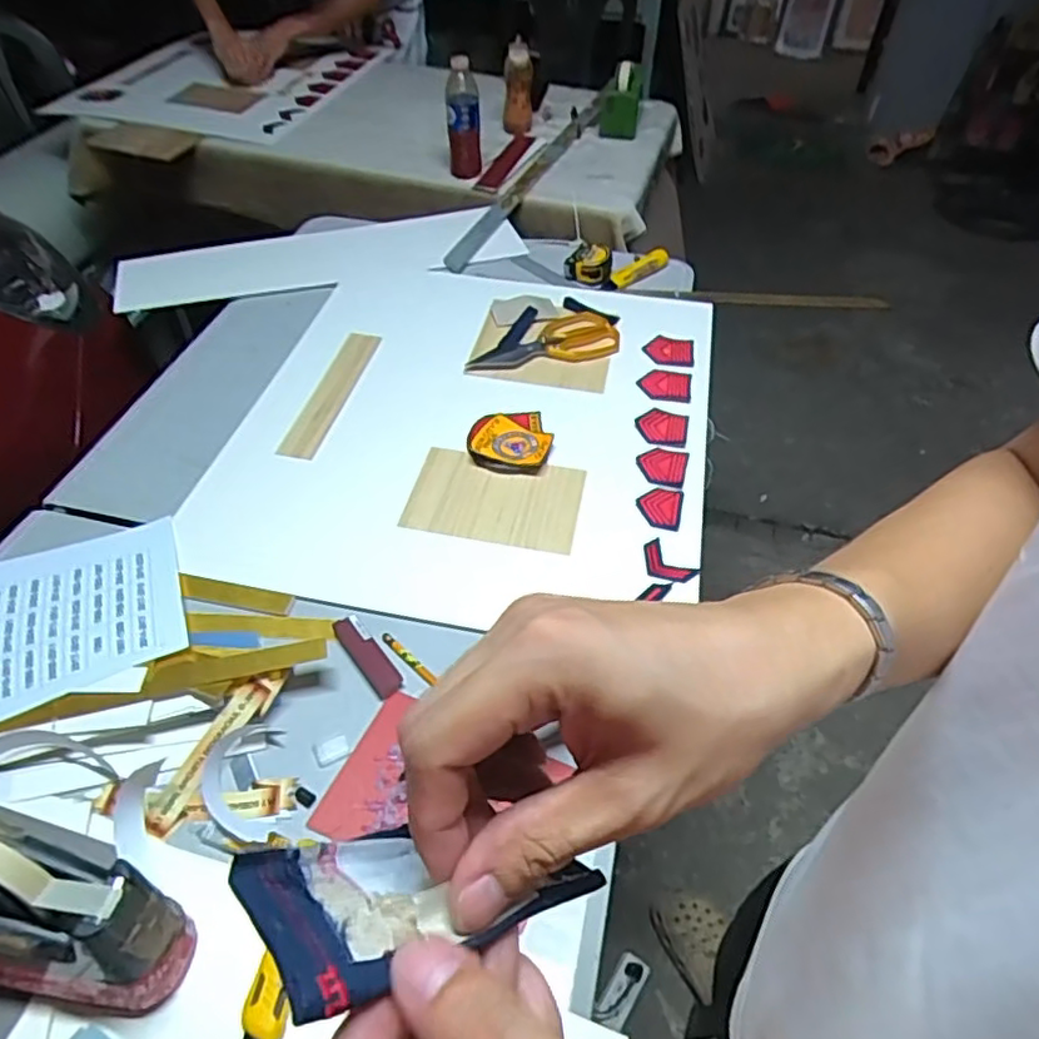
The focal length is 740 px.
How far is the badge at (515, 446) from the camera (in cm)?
91.6
